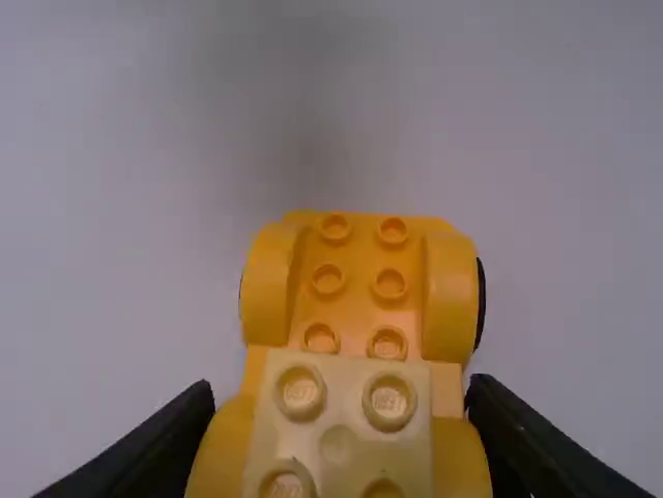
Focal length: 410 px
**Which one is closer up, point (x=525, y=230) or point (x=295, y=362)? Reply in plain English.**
Point (x=295, y=362), it seems.

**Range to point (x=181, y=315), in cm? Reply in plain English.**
Roughly 12.5 cm.

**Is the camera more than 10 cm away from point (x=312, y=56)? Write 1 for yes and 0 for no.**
1

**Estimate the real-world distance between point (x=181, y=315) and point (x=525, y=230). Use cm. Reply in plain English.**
Approximately 11.5 cm.

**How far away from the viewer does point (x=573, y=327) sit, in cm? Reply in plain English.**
Estimated at 11.8 cm.

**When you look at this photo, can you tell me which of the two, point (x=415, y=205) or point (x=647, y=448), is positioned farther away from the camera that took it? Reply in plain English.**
That's point (x=415, y=205).

